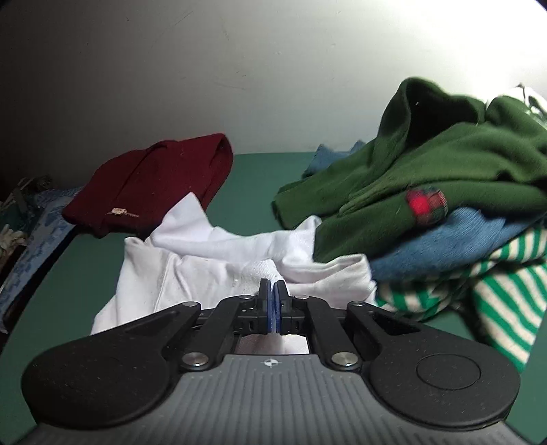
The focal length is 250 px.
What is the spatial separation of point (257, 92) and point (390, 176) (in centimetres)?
29.1

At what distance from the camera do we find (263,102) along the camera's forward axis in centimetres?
39.3

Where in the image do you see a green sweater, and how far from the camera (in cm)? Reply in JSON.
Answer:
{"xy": [426, 171], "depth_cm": 16.2}

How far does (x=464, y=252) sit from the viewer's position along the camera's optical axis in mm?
132

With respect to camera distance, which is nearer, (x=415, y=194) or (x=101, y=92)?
(x=415, y=194)

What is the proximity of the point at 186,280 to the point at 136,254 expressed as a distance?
0.259 feet

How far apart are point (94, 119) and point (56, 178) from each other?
17.02 inches

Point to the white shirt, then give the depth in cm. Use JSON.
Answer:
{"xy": [204, 274], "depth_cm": 22.3}

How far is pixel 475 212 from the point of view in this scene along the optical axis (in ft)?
0.433

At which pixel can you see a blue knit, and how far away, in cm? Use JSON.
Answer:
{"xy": [426, 246], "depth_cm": 14.3}

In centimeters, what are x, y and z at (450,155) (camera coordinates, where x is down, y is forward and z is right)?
(-5.4, 16.4, 14.4)

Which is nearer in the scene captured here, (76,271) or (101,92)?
(76,271)

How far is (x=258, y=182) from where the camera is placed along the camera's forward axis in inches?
14.98

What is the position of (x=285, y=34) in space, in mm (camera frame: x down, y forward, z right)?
(-282, 308, 20)

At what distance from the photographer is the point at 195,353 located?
0.058 m

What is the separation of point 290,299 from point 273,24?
0.384 m

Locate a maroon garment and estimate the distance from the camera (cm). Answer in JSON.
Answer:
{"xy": [153, 191], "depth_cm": 30.9}

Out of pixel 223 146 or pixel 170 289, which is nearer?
pixel 170 289

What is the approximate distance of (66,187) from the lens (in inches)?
27.70

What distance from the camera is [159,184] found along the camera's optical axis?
314 mm

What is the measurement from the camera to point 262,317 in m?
0.088
